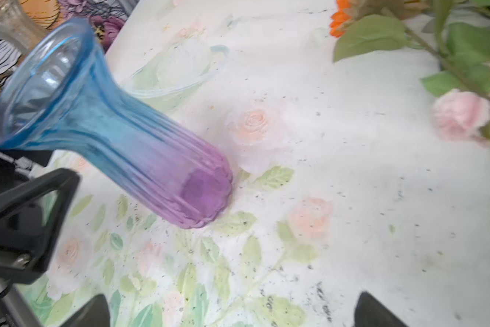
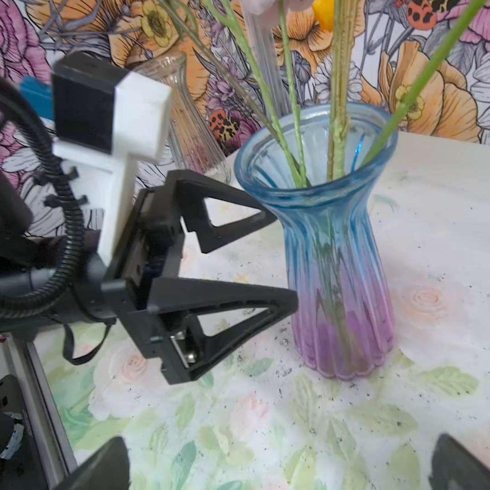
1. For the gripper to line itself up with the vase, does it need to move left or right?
right
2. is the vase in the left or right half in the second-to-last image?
left
